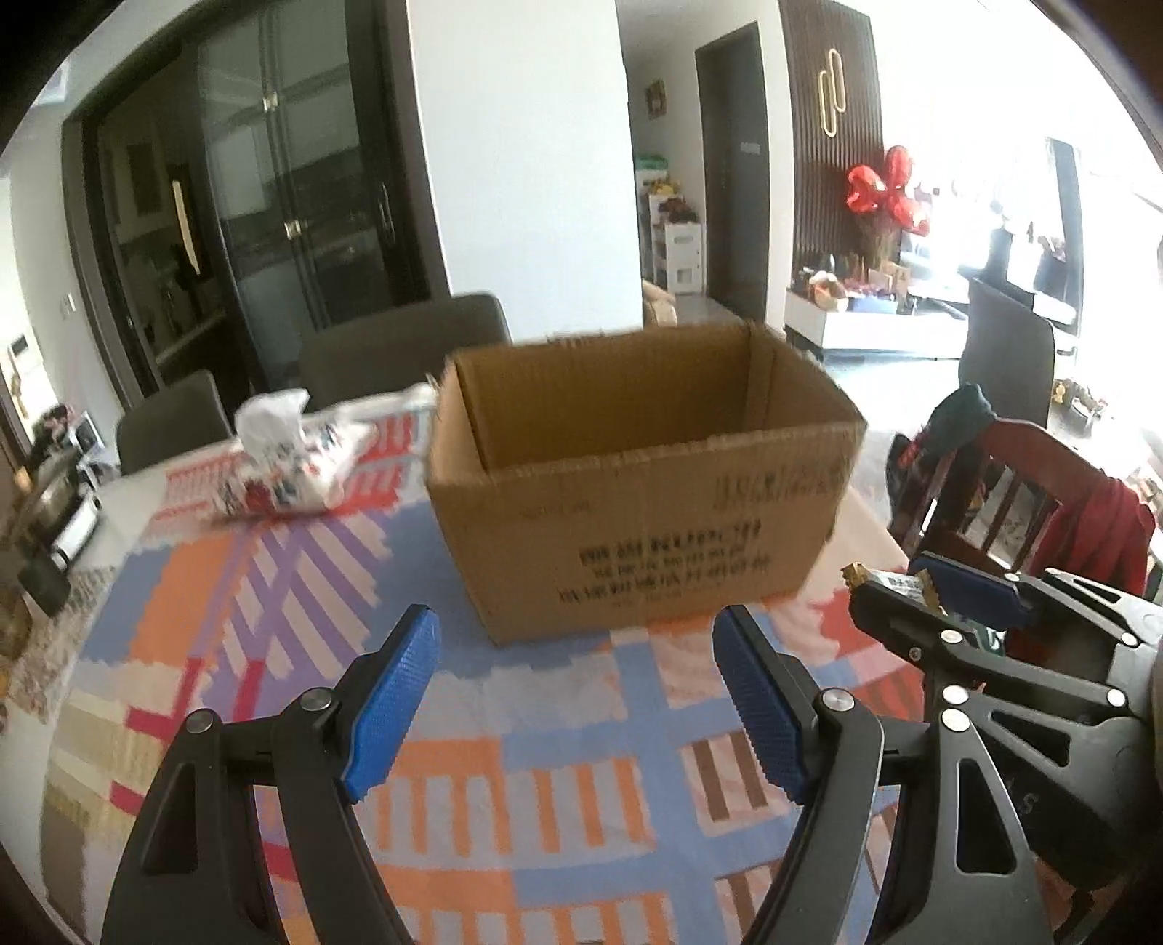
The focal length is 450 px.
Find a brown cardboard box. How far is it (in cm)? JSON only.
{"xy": [624, 480], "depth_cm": 19.8}
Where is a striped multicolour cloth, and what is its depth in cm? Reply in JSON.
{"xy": [575, 789], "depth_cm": 21.1}
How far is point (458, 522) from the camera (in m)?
0.205
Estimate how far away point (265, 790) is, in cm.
19.8
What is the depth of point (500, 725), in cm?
24.5
